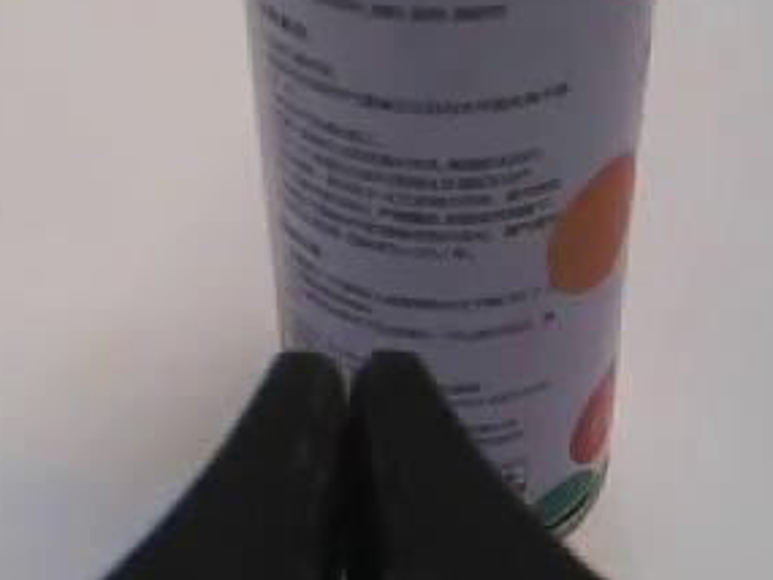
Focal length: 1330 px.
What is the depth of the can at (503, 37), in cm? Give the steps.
Actual size ≈ 5.6 cm
Edge pixels: (249, 11), (648, 53)
Apparent size = √((648 - 249)² + (53 - 11)²) = 401 px
Distance from the camera = focal length × actual size / apparent size = 1330 × 5.6 / 401 = 18.6 cm
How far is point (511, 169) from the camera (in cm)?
18.3
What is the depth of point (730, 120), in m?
0.34
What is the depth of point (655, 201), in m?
0.32
